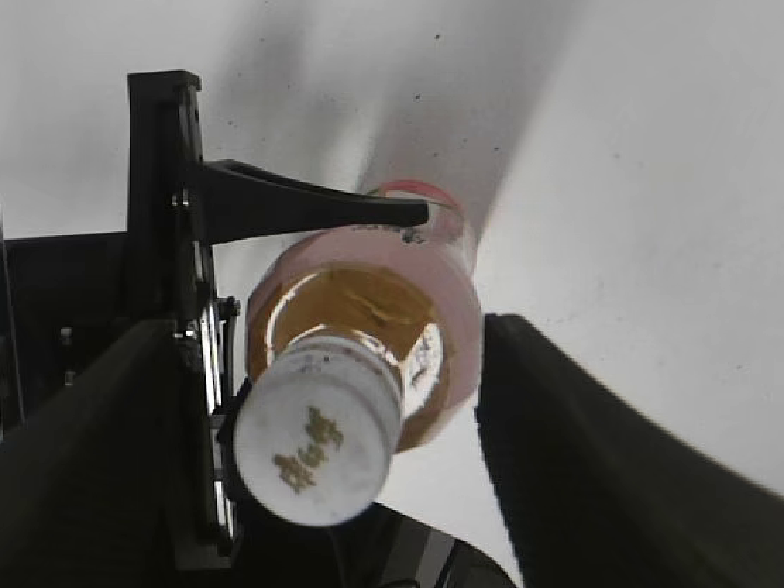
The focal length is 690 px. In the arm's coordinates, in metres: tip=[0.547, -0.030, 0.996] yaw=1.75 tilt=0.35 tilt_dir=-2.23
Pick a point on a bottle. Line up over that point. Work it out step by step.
Bottle: pixel (370, 313)
Spot straight below the gripper: (329, 369)
Gap right in the image: about 0.002 m
Gap up in the image: about 0.002 m
Image right, in the arm's axes = (cos(yaw), sin(yaw)) = (cos(1.75), sin(1.75)) = (-0.178, 0.984)
Image up, in the arm's axes = (-sin(yaw), cos(yaw)) = (-0.984, -0.178)
Move = gap right * image right + gap up * image up = 0.002 * (-0.178, 0.984) + 0.002 * (-0.984, -0.178) = (-0.002, 0.002) m
Target = tip + move = (0.547, -0.030) + (-0.002, 0.002) = (0.545, -0.028) m
Length of the move = sqrt((-0.002)^2 + 0.002^2) = 0.003 m
Lined up before moving (within 0.02 m)? 0.003 < 0.02, so yes
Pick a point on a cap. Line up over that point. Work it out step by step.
Cap: pixel (313, 443)
Spot straight below the gripper: (329, 369)
Gap right in the image: about -0.001 m
Gap up in the image: about -0.010 m
Image right, in the arm's axes = (cos(yaw), sin(yaw)) = (cos(1.75), sin(1.75)) = (-0.178, 0.984)
Image up, in the arm's axes = (-sin(yaw), cos(yaw)) = (-0.984, -0.178)
Move = gap right * image right + gap up * image up = -0.001 * (-0.178, 0.984) + (-0.010) * (-0.984, -0.178) = (0.010, 0.001) m
Target = tip + move = (0.547, -0.030) + (0.010, 0.001) = (0.557, -0.029) m
Length of the move = sqrt(0.010^2 + 0.001^2) = 0.010 m
Lined up before moving (within 0.02 m)? 0.010 < 0.02, so yes
